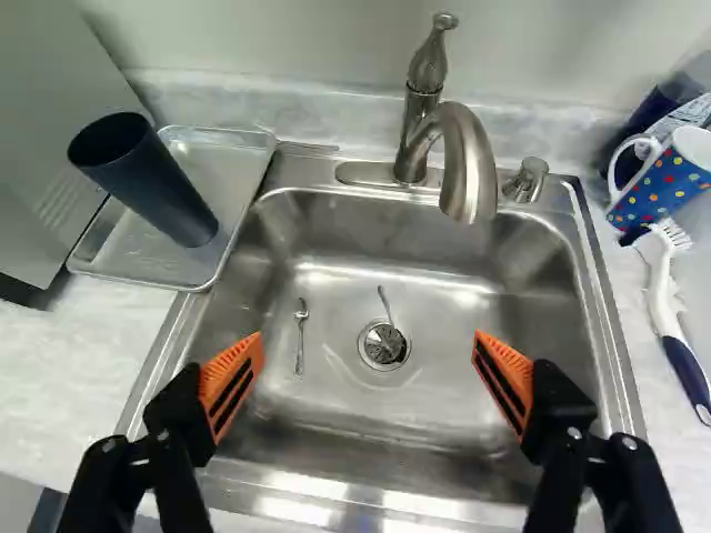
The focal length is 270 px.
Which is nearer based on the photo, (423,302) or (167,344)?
(167,344)

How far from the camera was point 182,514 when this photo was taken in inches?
3.11

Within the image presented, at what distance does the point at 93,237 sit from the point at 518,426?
0.58 metres

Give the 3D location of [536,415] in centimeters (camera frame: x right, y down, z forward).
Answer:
(7.3, 5.9, 11.3)

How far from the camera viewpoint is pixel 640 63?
366 mm

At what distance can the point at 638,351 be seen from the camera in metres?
0.35

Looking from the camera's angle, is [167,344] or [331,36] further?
[331,36]

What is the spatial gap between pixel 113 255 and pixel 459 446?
2.134 ft

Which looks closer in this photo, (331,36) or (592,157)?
(331,36)

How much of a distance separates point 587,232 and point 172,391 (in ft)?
1.85

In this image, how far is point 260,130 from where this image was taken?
51.2cm

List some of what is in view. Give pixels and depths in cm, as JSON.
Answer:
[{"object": "metal tray", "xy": [231, 178], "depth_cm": 47.8}, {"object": "dark blue cup", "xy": [157, 182], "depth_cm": 30.7}, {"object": "brush", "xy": [667, 300], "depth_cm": 36.0}, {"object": "dotted mug", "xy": [656, 198], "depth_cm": 36.3}, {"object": "steel sink", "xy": [444, 334], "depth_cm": 57.3}]

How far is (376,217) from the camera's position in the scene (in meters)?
0.50

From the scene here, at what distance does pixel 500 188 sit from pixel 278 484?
0.55 m

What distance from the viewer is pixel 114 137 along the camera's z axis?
0.31 metres

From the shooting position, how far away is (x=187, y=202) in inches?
14.02

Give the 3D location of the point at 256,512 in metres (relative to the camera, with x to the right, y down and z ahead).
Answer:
(-0.117, 0.250, 0.279)

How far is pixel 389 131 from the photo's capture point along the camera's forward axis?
0.48 metres
